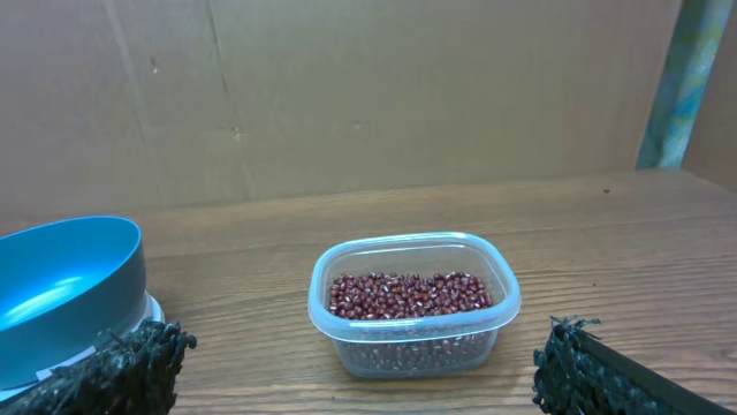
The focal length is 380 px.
Question: Need the left-right offset of the blue bowl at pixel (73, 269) wrt the fingertips.
Answer: Left by 0.293 m.

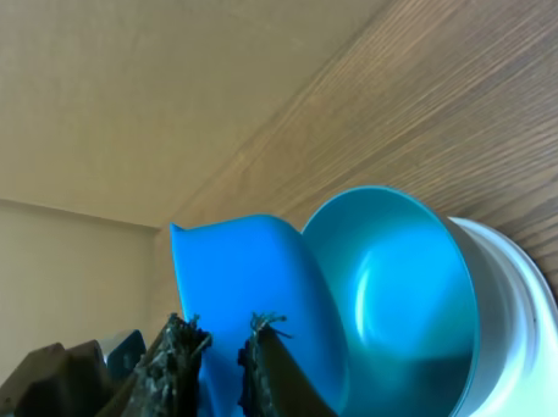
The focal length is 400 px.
Question: Need the left-right offset of the scale at pixel (539, 388) wrt the fingertips.
Answer: Right by 0.184 m.

